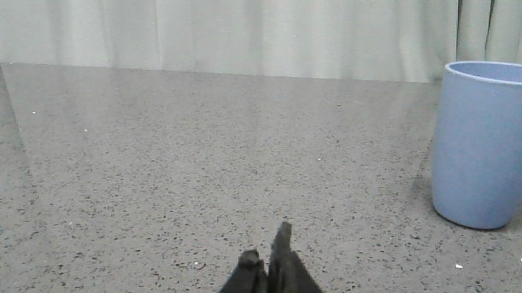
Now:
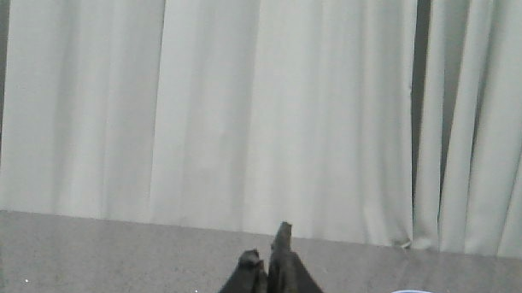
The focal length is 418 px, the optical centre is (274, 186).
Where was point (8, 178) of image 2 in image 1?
[3, 26]
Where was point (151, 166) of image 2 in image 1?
[155, 1]
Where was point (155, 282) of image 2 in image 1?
[173, 114]
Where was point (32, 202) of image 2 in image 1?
[34, 53]
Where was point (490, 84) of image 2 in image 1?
out of view
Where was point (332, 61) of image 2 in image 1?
out of view
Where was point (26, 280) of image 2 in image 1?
[33, 114]
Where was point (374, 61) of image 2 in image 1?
out of view
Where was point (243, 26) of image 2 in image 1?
out of view
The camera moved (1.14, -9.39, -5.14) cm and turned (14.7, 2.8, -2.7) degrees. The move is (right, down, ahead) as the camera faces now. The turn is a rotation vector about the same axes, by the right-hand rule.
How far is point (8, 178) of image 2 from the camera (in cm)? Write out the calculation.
Match in image 1: (3, 26)
Lens distortion: small
With the camera's turn undone = (3, 26) rotated by (-14.7, -2.8, 2.7) degrees = (-3, 125)
Parallax in y = 125 − 178 = -53 px
Pixels from centre = 125 − 186 = -61 px
Depth = (focal length × move down − pixels from centre × move ahead) / parallax = (418 × (-9.39) − (-61) × (-5.14)) / (-53) = (-3925.02 − 313.54) / (-53) = -4238.56 / (-53) = 80.0 cm
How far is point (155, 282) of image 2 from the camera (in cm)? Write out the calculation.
Match in image 1: (173, 114)
Lens distortion: small
With the camera's turn undone = (173, 114) rotated by (-14.7, -2.8, 2.7) degrees = (153, 217)
Parallax in y = 217 − 282 = -65 px
Pixels from centre = 217 − 186 = 31 px
Depth = (focal length × move down − pixels from centre × move ahead) / parallax = (418 × (-9.39) − 31 × (-5.14)) / (-65) = (-3925.02 − (-159.34)) / (-65) = -3765.68 / (-65) = 57.9 cm
